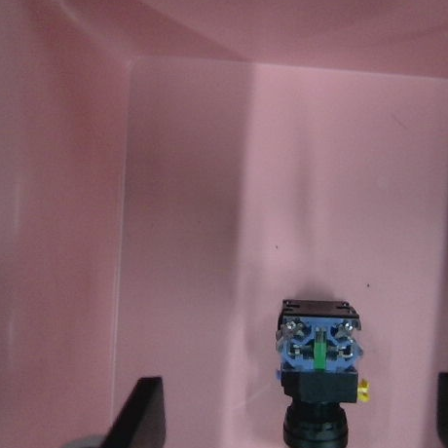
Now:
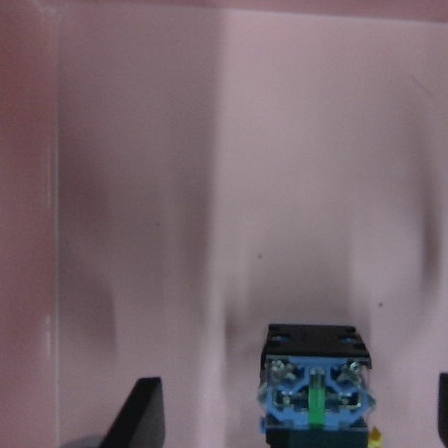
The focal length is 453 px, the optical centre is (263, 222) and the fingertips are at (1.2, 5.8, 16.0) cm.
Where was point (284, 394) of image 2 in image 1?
[295, 346]
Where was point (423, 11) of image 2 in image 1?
[400, 68]
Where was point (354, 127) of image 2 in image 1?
[348, 151]
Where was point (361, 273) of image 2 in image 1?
[353, 262]
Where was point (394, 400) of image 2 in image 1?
[378, 361]
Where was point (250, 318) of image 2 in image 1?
[268, 296]
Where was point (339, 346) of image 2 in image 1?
[337, 311]
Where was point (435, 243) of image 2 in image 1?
[410, 241]
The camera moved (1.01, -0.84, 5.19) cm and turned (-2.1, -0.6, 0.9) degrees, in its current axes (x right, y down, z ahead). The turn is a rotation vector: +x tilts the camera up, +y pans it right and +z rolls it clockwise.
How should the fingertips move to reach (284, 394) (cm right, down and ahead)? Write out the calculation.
Same point in image 1: (295, 346)
Lens distortion: small
With the camera's turn undone = (295, 346) rotated by (2.1, 0.6, -0.9) degrees = (301, 328)
Disparity in y = 328 − 394 = -66 px
Pixels from centre = 328 − 222 = 106 px
Depth = (focal length × move down − pixels from centre × move ahead) / disparity = (453 × (-0.84) − 106 × 5.19) / (-66) = (-380.52 − 550.14) / (-66) = -930.66 / (-66) = 14.1 cm
Right of the camera = (x − centre x) × depth / focal length = (284 − 263) × 14.1 / 453 = 0.7 cm
Down from the camera = (y − centre y) × depth / focal length = (394 − 222) × 14.1 / 453 = 5.4 cm
Offset = (right, down, depth) − fingertips = (0.7, 5.4, 14.1) − (1.2, 5.8, 16.0) = (-0.5, -0.4, -1.9) cm
Between the fingers? yes
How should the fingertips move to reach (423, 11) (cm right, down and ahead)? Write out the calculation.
Same point in image 1: (400, 68)
Lens distortion: small
With the camera's turn undone = (400, 68) rotated by (2.1, 0.6, -0.9) degrees = (404, 46)
Disparity in y = 46 − 11 = 35 px
Pixels from centre = 46 − 222 = -176 px
Depth = (focal length × move down − pixels from centre × move ahead) / disparity = (453 × (-0.84) − (-176) × 5.19) / 35 = (-380.52 − (-913.44)) / 35 = 532.92 / 35 = 15.2 cm
Right of the camera = (x − centre x) × depth / focal length = (423 − 263) × 15.2 / 453 = 5.4 cm
Down from the camera = (y − centre y) × depth / focal length = (11 − 222) × 15.2 / 453 = -7.1 cm
Offset = (right, down, depth) − fingertips = (5.4, -7.1, 15.2) − (1.2, 5.8, 16.0) = (4.2, -12.9, -0.8) cm
Between the fingers? no
